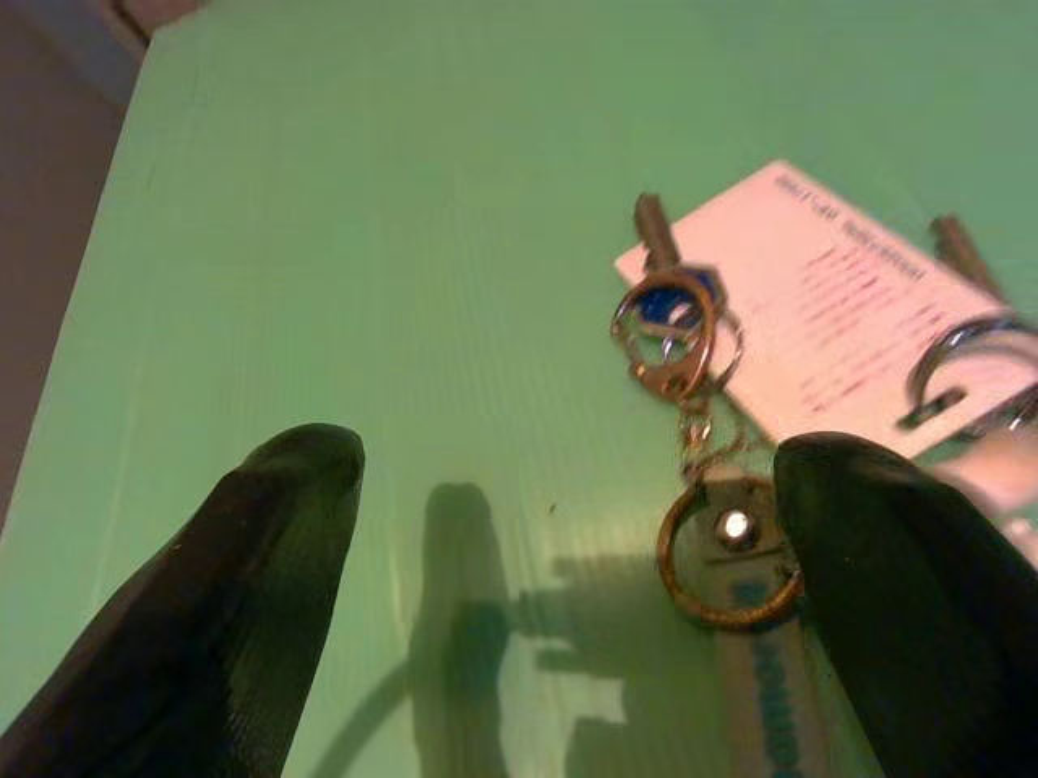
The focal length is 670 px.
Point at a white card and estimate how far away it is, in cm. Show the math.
Pixel: (840, 303)
Opposite edges: (734, 377), (928, 257)
Size in pixels = √((928 - 734)² + (377 - 257)²) = 228 px
Actual size ≈ 4.7 cm
Depth = focal length × actual size / size in pixels = 670 × 4.7 / 228 = 13.8 cm
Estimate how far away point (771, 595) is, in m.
0.111
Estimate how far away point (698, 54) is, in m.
0.204
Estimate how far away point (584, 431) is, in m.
0.151
